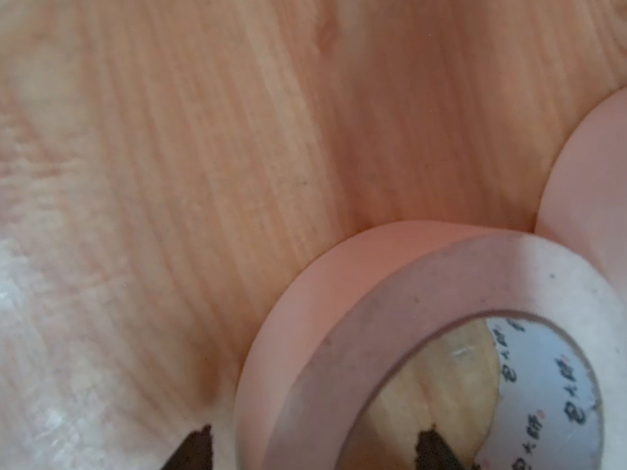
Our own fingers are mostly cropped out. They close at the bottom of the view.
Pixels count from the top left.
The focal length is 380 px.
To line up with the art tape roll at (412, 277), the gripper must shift right.
